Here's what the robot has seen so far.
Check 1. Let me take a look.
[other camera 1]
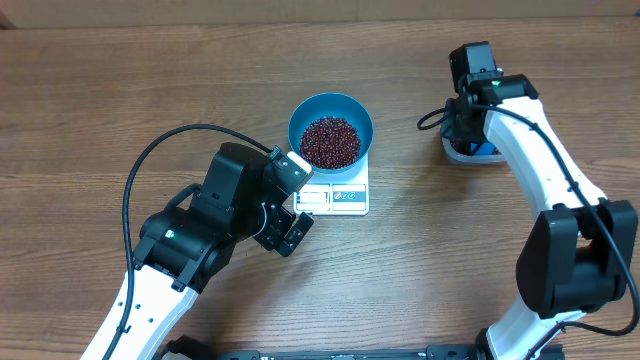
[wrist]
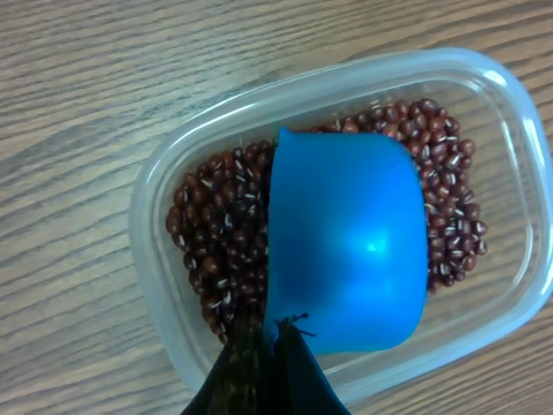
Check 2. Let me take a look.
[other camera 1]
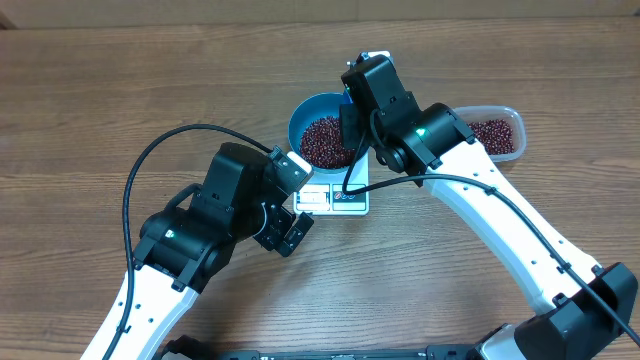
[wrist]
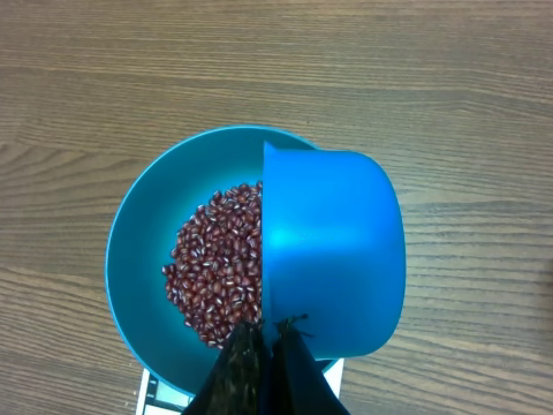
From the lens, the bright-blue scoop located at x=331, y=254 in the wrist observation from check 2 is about 9.8 centimeters away.
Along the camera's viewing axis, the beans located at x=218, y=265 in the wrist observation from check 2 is 27.0 centimeters out.
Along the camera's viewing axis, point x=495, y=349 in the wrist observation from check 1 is 22.6 centimeters out.
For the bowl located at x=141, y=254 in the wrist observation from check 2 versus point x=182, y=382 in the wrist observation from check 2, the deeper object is the bowl located at x=141, y=254 in the wrist observation from check 2.
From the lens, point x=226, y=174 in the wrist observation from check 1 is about 15.1 centimeters away.
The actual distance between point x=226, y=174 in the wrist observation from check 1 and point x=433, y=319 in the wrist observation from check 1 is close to 15.3 centimeters.
